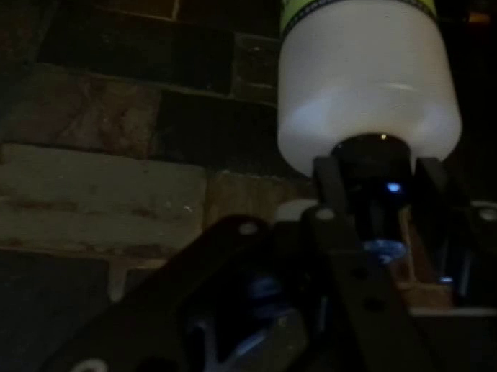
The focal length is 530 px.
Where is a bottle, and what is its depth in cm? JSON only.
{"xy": [365, 84], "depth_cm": 16.3}
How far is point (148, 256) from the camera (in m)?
0.228
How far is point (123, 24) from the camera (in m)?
0.296
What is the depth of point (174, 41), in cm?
29.7
